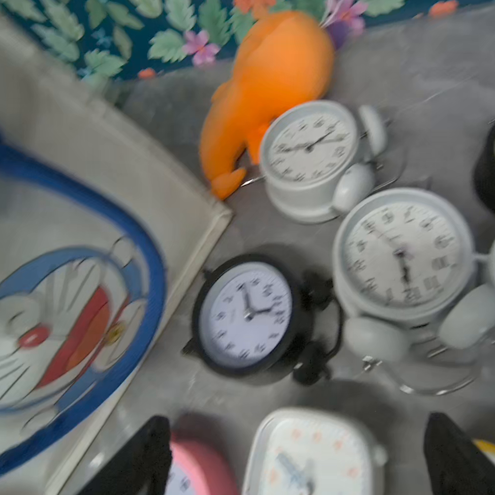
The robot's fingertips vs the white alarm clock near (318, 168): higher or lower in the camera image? lower
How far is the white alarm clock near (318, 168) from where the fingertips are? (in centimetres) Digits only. 23.5
